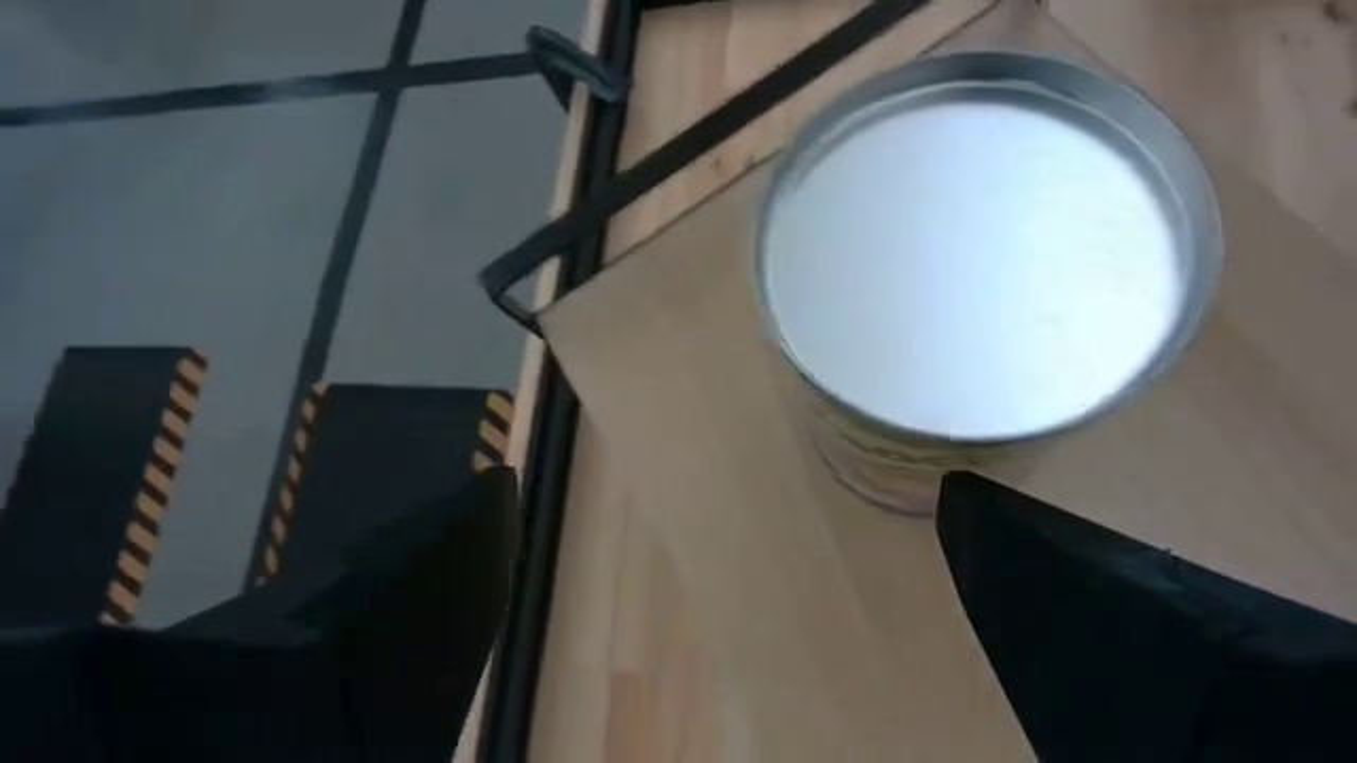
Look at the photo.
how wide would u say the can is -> 6.8 cm
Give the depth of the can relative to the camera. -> It's 10.5 cm away.
